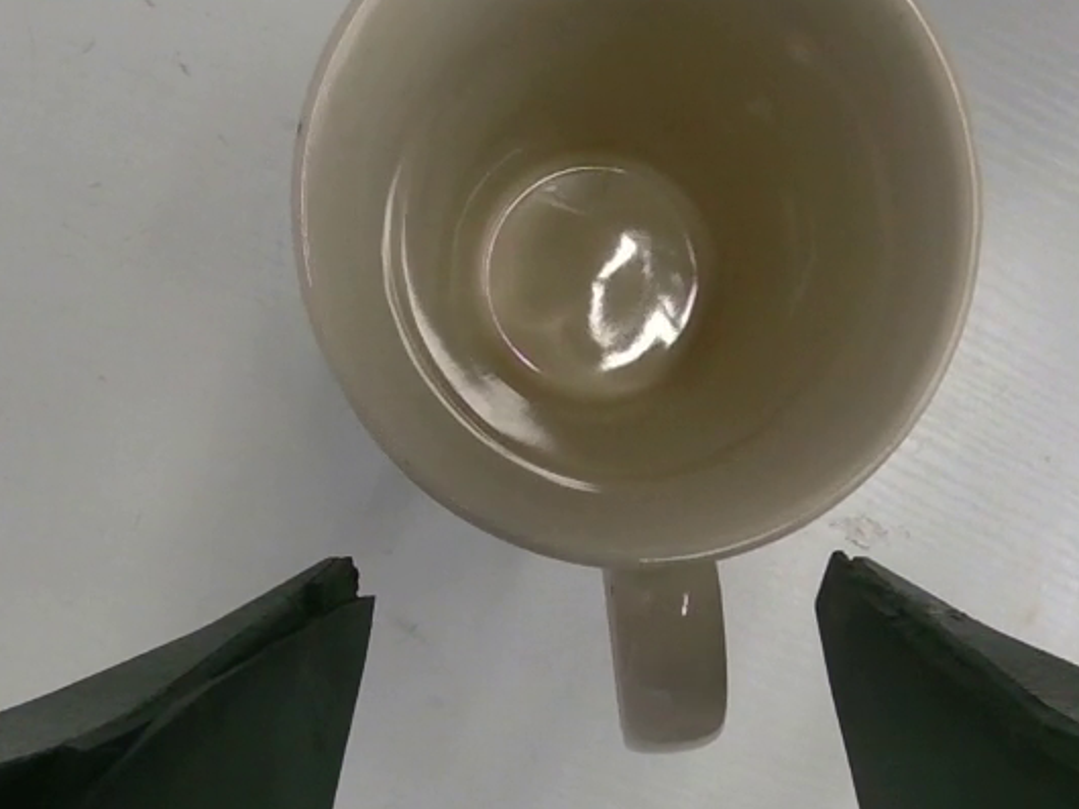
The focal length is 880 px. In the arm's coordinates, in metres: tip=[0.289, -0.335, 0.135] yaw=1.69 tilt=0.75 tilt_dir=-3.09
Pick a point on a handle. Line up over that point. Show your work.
Handle: pixel (662, 600)
Where the gripper would land: (591, 583)
Offset right in the picture ≈ 0.010 m
Offset up in the picture ≈ 0.000 m
Picture right, in the arm's axes = (cos(yaw), sin(yaw)) = (cos(1.69), sin(1.69)) = (-0.119, 0.993)
Picture up, in the arm's axes = (-sin(yaw), cos(yaw)) = (-0.993, -0.119)
Move = offset right × picture right + offset up × picture up = 0.010 × (-0.119, 0.993) + 0.000 × (-0.993, -0.119) = (-0.001, 0.010) m
Target = tip + move = (0.289, -0.335) + (-0.001, 0.010) = (0.288, -0.325) m
Distance to move = √((-0.001)² + 0.010²) = 0.010 m
Already lined up (within 0.02 m)? 0.010 < 0.02, so yes
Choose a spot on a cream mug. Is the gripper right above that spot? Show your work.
Cream mug: pixel (662, 245)
Where the gripper would land: (591, 583)
Offset right in the picture ≈ 0.022 m
Offset up in the picture ≈ 0.067 m
Picture right, in the arm's axes = (cos(yaw), sin(yaw)) = (cos(1.69), sin(1.69)) = (-0.119, 0.993)
Picture up, in the arm's axes = (-sin(yaw), cos(yaw)) = (-0.993, -0.119)
Move = offset right × picture right + offset up × picture up = 0.022 × (-0.119, 0.993) + 0.067 × (-0.993, -0.119) = (-0.069, 0.014) m
Target = tip + move = (0.289, -0.335) + (-0.069, 0.014) = (0.220, -0.321) m
Distance to move = √((-0.069)² + 0.014²) = 0.070 m
Lined up (within 0.02 m)? 0.070 ≥ 0.02, so no
